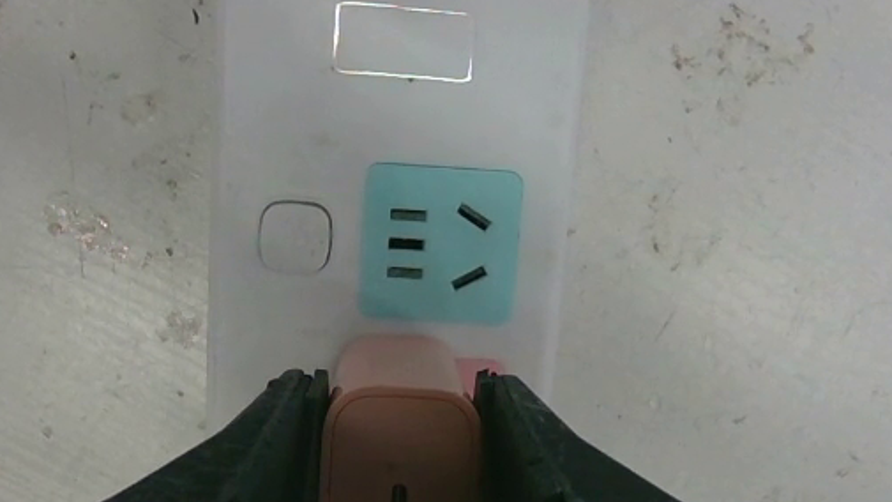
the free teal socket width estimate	3.4 centimetres
